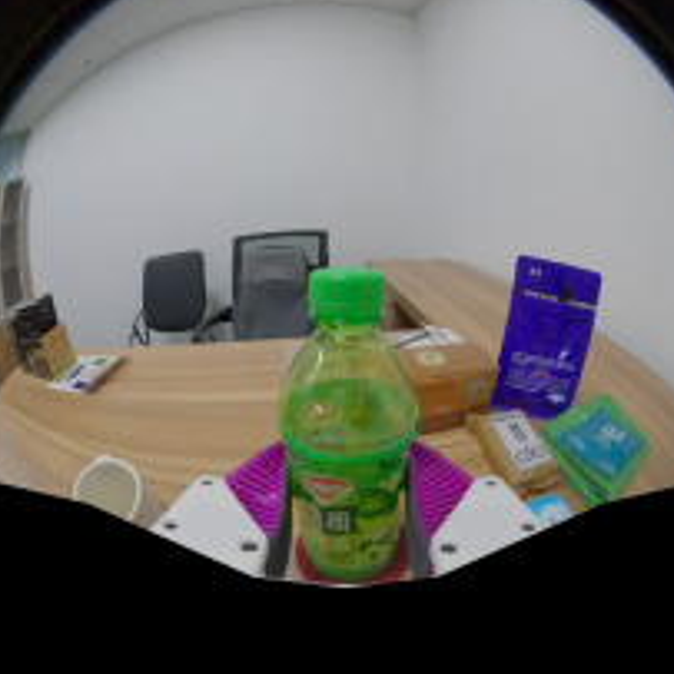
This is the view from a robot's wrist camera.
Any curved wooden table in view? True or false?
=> True
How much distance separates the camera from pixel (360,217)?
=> Roughly 55.9 inches.
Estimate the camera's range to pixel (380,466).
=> Looks like 3.7 inches.
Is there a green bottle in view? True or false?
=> True
